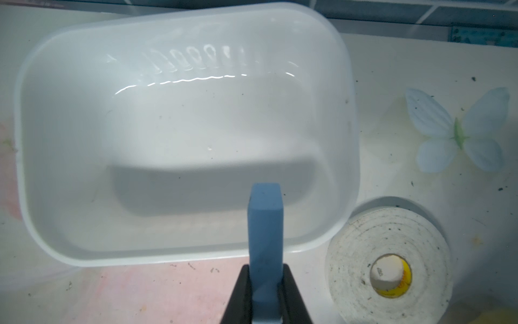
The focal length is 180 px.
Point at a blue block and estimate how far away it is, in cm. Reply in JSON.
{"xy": [261, 267], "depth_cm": 7.1}
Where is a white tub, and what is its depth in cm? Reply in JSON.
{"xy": [168, 109], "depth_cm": 20.1}
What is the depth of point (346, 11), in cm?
19.3
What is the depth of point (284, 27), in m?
0.144
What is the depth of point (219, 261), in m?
0.196
